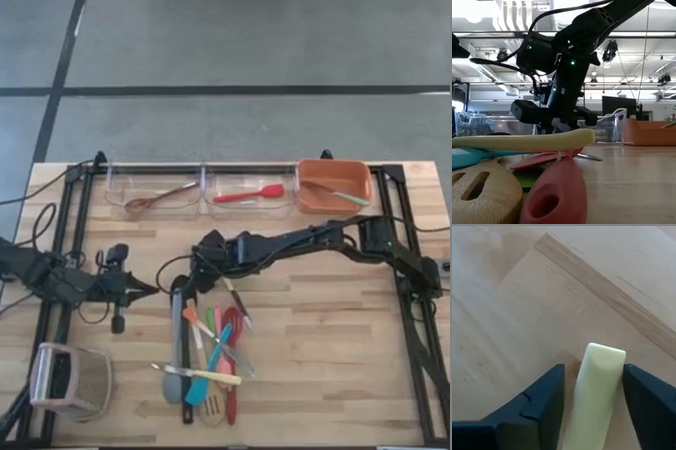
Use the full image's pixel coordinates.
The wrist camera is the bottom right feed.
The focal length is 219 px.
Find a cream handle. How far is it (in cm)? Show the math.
Location: (593, 394)
Edge pixels: (573, 401), (612, 411)
Size in pixels = sqrt((612 - 573)^2 + (411 - 401)^2) = 40 px
Real size: about 1.6 cm
Distance = focal length * real size / size in pixels = 219 * 1.6 / 40 = 8.8 cm
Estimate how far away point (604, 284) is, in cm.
10.3
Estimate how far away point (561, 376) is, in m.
0.092
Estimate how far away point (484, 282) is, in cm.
10.1
